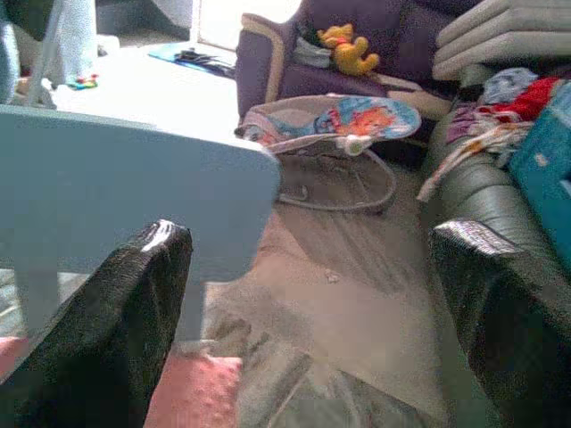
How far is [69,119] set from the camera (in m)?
0.35

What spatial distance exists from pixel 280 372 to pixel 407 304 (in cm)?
45.1

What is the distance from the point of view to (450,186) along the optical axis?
1058 mm

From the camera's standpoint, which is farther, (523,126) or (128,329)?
(523,126)

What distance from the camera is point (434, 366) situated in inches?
37.00

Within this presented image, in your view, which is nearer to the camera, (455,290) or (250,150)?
(455,290)

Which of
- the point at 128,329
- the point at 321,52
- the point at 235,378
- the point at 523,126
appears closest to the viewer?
the point at 128,329

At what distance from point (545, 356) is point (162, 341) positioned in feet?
0.25

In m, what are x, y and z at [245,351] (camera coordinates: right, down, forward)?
(-0.100, 0.350, 0.878)

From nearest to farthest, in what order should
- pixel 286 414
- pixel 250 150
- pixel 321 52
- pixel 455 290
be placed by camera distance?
pixel 455 290 → pixel 250 150 → pixel 286 414 → pixel 321 52

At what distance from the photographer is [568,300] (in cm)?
6.3

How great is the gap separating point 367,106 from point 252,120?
474 millimetres

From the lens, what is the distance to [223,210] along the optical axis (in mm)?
405

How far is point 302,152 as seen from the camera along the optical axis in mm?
1295

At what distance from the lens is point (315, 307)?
101.0 cm

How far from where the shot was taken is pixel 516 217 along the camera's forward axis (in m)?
0.81

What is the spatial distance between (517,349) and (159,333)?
0.237 ft

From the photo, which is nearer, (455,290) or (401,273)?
(455,290)

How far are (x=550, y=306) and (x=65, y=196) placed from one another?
0.42 m

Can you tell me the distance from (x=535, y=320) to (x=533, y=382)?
0.48 inches

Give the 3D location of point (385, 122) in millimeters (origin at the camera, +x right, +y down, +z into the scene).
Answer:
(376, -327, 1363)

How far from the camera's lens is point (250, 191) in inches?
15.65

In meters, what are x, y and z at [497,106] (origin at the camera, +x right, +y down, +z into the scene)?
(0.683, -0.332, 1.162)
